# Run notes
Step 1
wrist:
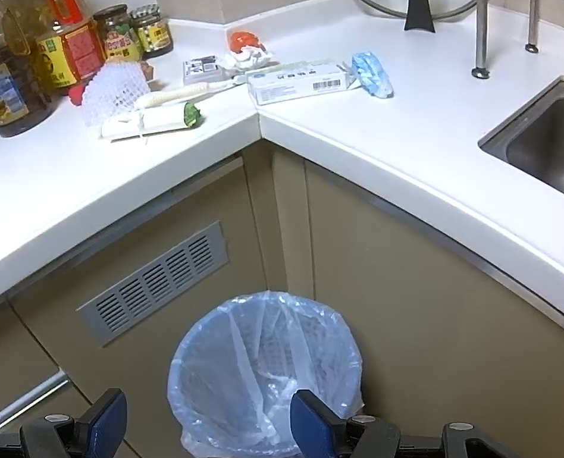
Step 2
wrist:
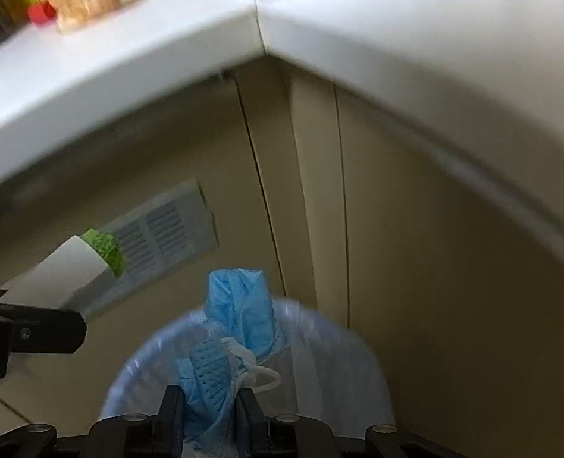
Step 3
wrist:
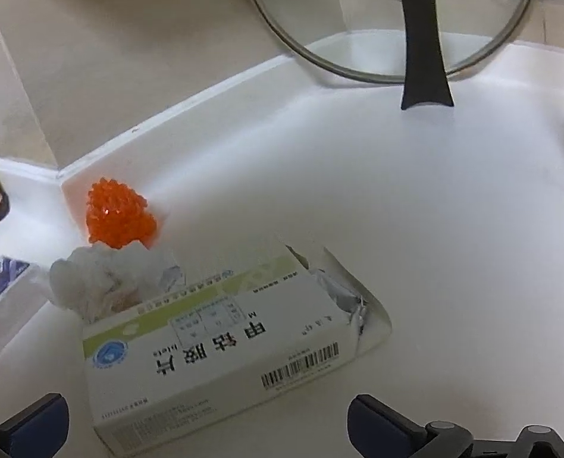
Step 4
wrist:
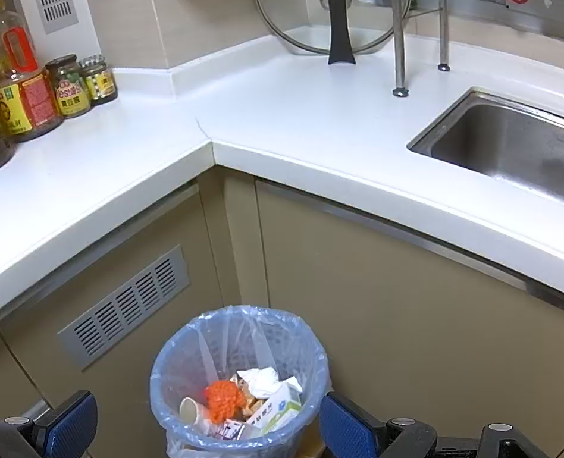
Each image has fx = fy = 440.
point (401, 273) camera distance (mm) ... 538
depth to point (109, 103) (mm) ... 849
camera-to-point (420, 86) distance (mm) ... 780
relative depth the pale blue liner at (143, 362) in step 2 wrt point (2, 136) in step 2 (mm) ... 129
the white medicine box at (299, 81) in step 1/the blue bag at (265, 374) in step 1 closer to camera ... white medicine box
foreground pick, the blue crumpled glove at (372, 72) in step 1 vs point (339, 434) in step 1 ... point (339, 434) in step 1
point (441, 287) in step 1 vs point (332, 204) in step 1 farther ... point (332, 204) in step 1
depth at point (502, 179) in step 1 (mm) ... 397
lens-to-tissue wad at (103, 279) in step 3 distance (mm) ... 238
